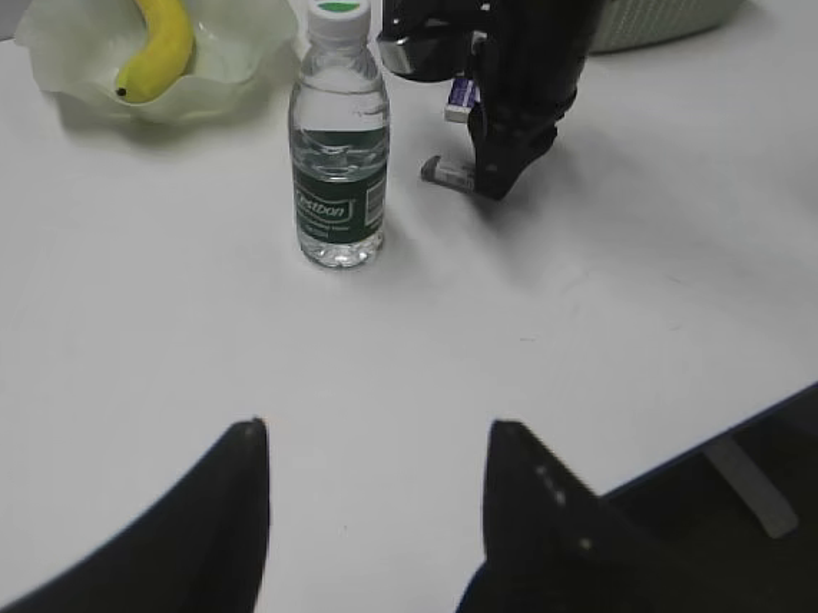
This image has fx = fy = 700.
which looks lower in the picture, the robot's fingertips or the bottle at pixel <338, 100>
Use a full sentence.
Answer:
The robot's fingertips are lower in the picture.
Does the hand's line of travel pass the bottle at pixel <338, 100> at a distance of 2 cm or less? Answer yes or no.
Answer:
No.
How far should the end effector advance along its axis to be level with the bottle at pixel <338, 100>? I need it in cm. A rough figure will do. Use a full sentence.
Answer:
The approach depth from the fingertips to the bottle at pixel <338, 100> is about 26 cm.
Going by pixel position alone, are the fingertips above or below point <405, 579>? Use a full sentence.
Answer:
The fingertips appear above point <405, 579> in the shot.
